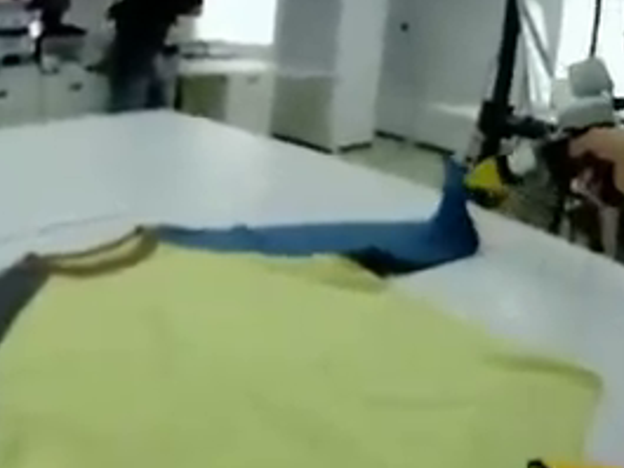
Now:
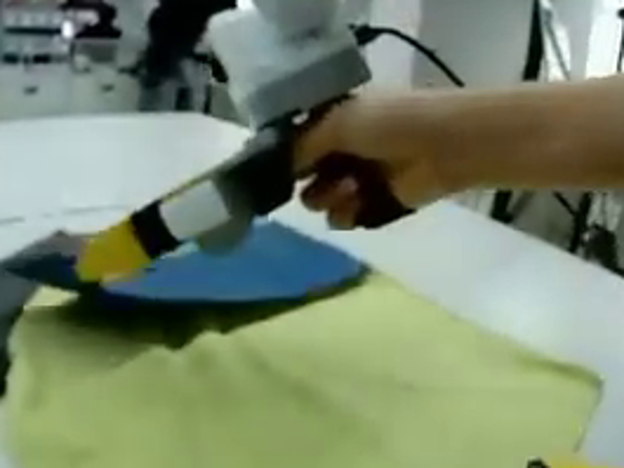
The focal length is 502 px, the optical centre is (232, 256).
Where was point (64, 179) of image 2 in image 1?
[37, 193]
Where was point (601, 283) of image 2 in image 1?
[595, 273]
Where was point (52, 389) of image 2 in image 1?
[36, 434]
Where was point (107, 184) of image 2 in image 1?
[80, 195]
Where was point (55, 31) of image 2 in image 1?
[22, 32]
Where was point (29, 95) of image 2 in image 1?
out of view
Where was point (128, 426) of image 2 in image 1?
out of view
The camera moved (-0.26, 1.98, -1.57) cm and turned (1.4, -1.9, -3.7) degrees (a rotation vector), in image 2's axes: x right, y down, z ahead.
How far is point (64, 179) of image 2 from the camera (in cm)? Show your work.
Match in image 1: (37, 193)
Lens distortion: too large to triangulate
Estimated depth ~ 63.2 cm
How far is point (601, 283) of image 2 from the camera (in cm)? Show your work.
Match in image 1: (595, 273)
Lens distortion: too large to triangulate
Estimated depth ~ 51.3 cm
